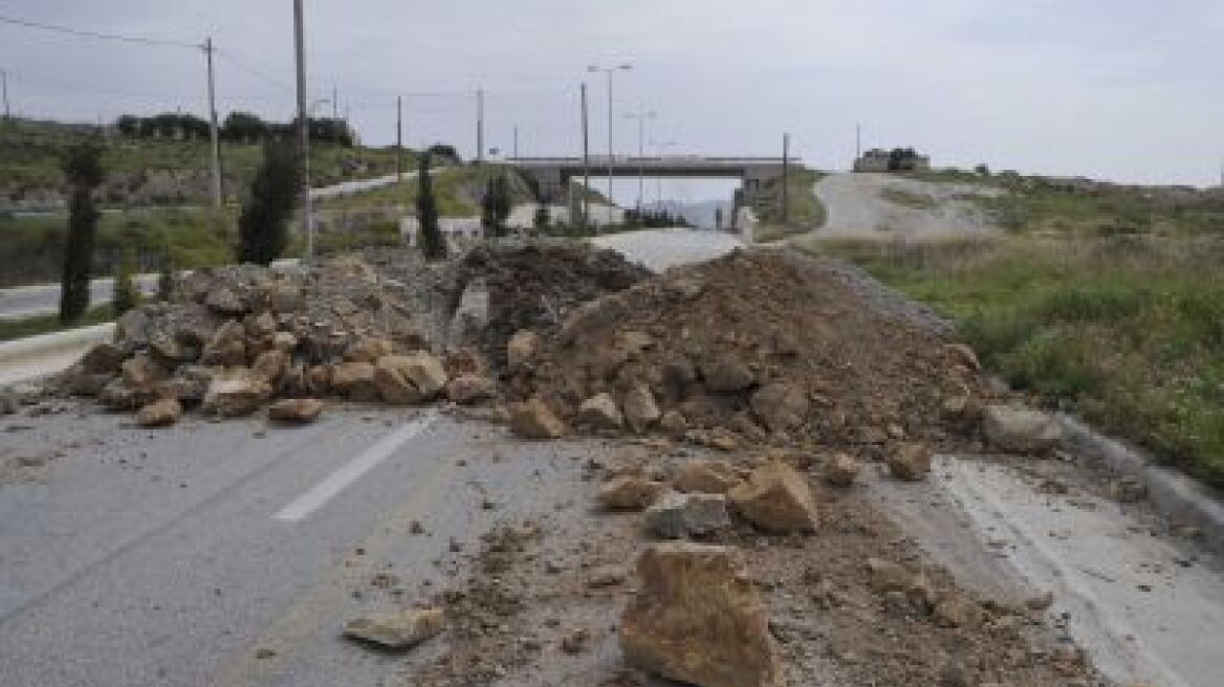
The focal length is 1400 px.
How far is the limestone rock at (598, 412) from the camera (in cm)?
1115.6
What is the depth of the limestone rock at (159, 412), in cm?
1138.3
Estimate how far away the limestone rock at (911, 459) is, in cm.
968.8
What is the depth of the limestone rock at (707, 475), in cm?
833.6
